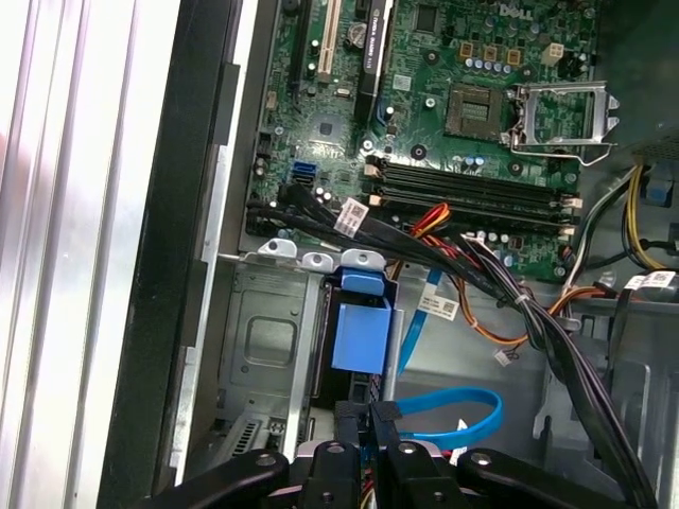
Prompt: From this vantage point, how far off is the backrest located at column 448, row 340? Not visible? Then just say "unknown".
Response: unknown

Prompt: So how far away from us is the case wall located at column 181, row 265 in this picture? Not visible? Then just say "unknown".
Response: 5.9 inches.

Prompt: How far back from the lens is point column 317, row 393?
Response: 6.8 inches.

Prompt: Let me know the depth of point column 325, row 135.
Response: 12.4 inches.

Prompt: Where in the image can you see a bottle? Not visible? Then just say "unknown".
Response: unknown

